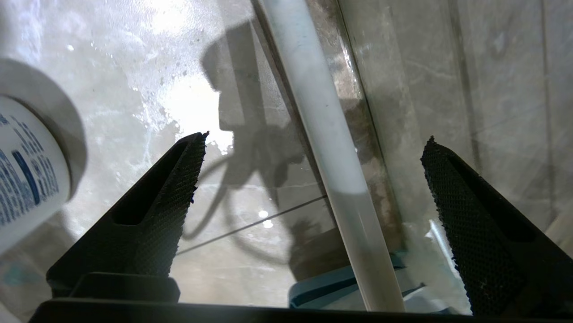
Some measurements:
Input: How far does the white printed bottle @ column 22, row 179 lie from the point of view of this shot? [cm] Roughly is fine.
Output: Approximately 18 centimeters.
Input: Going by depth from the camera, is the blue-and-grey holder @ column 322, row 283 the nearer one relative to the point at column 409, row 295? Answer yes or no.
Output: No.
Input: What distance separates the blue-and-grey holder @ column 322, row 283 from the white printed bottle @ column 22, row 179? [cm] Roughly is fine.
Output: Approximately 22 centimeters.
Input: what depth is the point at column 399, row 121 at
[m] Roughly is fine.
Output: Approximately 0.20 meters.
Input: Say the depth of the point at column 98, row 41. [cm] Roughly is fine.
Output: Approximately 21 centimeters.
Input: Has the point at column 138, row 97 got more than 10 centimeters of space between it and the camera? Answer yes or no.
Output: Yes.
